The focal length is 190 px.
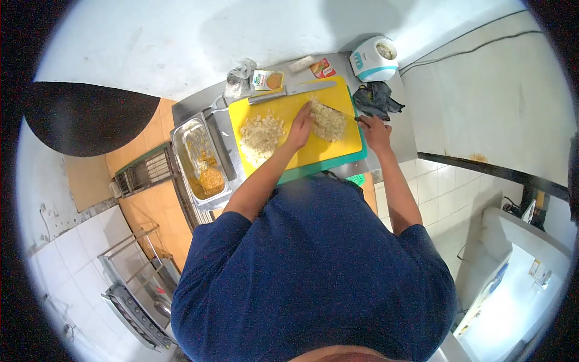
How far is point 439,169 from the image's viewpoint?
152.8cm

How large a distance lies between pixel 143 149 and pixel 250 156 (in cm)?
159.0

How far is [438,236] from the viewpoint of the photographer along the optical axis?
1571mm

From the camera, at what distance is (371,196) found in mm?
1400

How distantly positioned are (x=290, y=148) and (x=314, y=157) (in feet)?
0.508

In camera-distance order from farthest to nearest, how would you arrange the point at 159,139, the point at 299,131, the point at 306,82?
the point at 159,139 → the point at 306,82 → the point at 299,131

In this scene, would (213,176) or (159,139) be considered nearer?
(213,176)

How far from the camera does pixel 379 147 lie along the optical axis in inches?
20.35

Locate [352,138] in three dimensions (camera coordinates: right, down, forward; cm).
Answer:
(18.9, -15.2, 64.5)

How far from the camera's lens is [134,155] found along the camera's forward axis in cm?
138.4

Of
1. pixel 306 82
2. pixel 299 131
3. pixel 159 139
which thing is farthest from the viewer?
pixel 159 139

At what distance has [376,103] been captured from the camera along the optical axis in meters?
0.623

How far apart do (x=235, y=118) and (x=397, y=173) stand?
1.884 feet

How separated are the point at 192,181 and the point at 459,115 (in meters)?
1.261

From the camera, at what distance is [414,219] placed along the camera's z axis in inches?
16.26

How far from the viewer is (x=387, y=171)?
0.500 m

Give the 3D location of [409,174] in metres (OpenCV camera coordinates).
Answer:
(1.002, -0.053, 1.500)

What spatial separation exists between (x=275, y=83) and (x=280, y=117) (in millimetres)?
140

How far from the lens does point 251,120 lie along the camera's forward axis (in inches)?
24.54

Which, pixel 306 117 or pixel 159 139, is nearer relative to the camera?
pixel 306 117

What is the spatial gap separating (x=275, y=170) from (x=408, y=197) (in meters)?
0.372

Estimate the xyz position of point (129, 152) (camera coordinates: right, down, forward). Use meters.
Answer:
(-1.843, -0.303, 1.337)
